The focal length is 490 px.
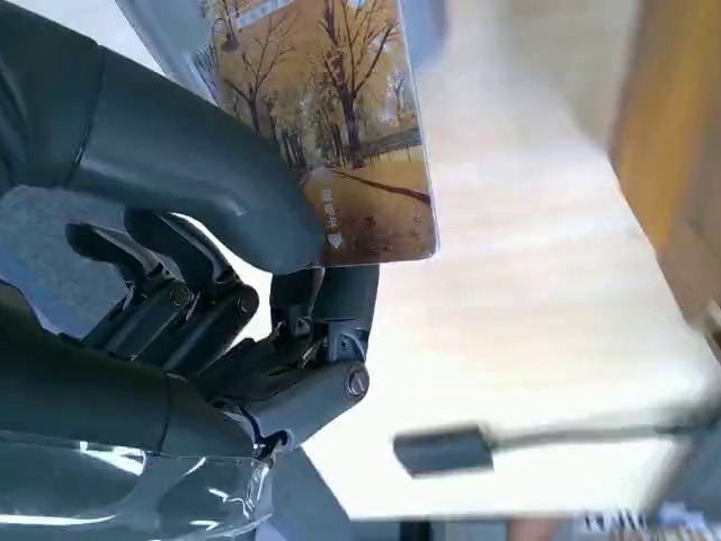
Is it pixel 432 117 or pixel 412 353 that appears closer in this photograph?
pixel 432 117

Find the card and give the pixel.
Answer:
[326,124]

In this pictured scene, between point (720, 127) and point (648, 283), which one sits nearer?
point (720, 127)

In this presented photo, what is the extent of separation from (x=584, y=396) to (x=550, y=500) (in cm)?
19.7

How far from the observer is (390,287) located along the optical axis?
0.887 ft

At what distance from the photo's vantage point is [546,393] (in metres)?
0.336

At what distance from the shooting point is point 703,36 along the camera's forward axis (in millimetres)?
135

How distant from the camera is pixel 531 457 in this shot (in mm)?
404

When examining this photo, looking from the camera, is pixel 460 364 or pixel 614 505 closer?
pixel 460 364

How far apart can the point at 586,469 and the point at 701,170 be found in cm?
35.2

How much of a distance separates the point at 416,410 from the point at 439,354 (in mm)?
69

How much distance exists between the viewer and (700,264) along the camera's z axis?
14.2 cm

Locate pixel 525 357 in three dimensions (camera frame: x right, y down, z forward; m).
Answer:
(0.101, 0.054, 0.309)

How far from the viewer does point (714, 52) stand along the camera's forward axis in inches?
5.10

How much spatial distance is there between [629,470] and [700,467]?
52 millimetres

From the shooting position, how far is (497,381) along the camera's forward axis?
32.8 centimetres

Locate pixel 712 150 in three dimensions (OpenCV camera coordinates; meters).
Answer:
(0.092, -0.031, 0.134)

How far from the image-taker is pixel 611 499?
18.49 inches
